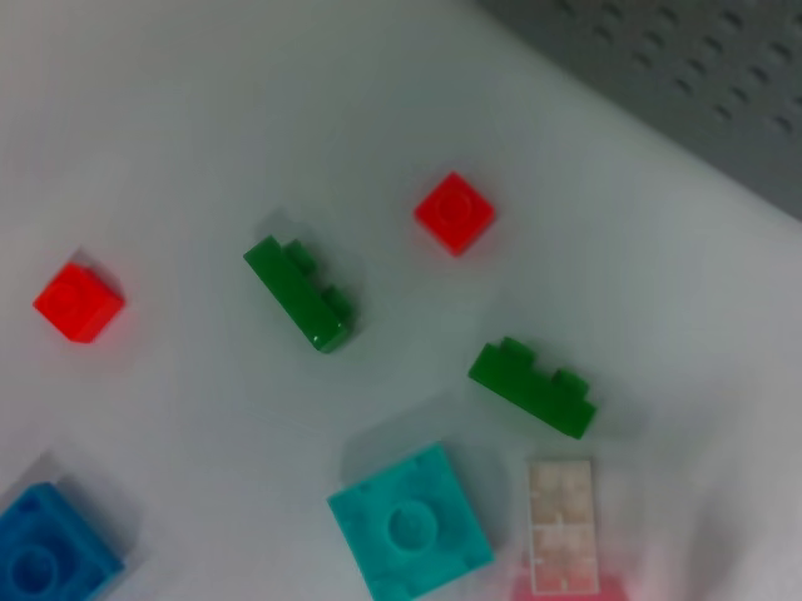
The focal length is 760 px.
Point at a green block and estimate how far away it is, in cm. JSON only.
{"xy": [503, 368], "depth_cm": 19.0}
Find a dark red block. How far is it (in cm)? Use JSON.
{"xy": [77, 301], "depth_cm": 20.3}
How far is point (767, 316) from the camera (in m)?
0.199
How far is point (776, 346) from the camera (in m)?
0.198
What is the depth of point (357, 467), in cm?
20.2
